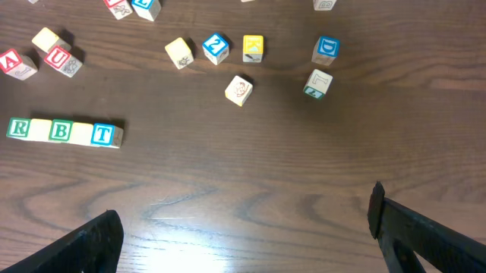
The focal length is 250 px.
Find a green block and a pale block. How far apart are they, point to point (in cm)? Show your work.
Green block: at (61, 127), depth ≈ 34.8 cm
Pale block: at (238, 90), depth ≈ 36.2 cm
Difference in the image plane ≈ 25.8 cm
Depth difference = 36.2 − 34.8 = 1.4 cm
Total distance = √(difference in the image plane² + depth difference²) = √(25.8² + 1.4²) = 25.8 cm
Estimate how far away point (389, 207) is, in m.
0.09
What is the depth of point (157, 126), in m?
0.38
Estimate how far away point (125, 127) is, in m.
0.38
